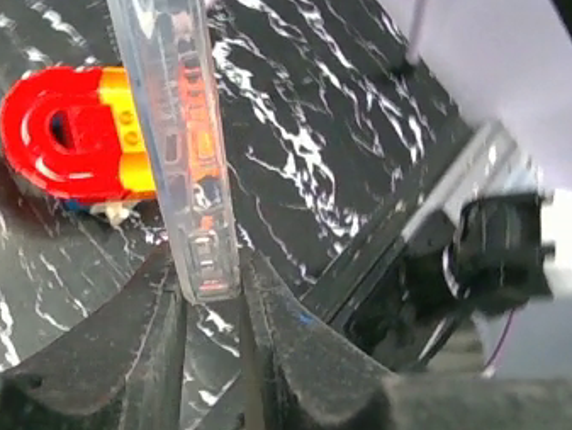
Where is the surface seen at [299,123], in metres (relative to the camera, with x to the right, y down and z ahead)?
(0.012, -0.087, 0.628)

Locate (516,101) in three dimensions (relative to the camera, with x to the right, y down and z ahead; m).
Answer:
(0.270, -0.134, 0.803)

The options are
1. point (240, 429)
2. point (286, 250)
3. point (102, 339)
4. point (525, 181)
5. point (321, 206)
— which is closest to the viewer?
point (102, 339)

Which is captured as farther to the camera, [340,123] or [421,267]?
[340,123]

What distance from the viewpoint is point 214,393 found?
48.1cm

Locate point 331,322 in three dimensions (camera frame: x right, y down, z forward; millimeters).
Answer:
(37, 89, 570)

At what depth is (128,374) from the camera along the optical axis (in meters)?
0.078

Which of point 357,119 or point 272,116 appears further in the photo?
point 357,119

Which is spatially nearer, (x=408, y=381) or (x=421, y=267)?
(x=408, y=381)

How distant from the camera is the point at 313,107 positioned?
647mm

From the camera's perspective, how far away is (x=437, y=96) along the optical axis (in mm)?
779

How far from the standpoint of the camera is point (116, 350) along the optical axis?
3.38 inches

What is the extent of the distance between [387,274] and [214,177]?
534 mm

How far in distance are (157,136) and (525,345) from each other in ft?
2.265

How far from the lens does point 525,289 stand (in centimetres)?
53.3

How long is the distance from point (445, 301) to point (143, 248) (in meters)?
0.273

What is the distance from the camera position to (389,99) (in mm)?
723

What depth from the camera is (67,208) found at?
0.457 m

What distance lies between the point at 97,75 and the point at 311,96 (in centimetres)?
25.0

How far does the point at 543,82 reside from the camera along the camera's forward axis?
0.768 meters

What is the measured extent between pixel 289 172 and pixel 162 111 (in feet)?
1.672

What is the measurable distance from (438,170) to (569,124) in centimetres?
17.9

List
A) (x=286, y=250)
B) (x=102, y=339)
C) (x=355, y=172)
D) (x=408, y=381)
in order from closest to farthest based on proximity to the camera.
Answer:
(x=408, y=381) < (x=102, y=339) < (x=286, y=250) < (x=355, y=172)
